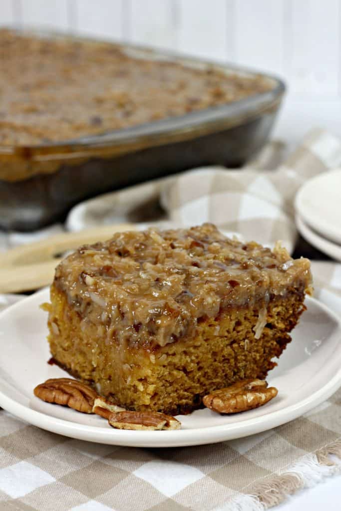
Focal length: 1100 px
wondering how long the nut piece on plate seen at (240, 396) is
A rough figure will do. ~3 centimeters
